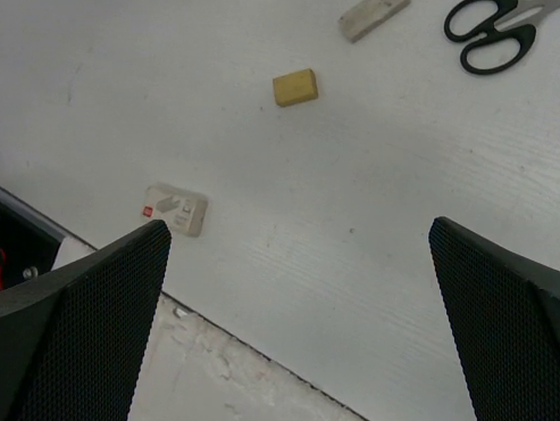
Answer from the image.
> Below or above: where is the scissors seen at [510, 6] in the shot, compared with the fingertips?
Above
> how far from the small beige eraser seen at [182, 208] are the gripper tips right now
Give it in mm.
238 mm
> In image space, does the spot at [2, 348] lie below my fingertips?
Yes
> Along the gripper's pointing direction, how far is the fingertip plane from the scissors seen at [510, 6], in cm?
20.0 cm
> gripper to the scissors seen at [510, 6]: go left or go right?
Right
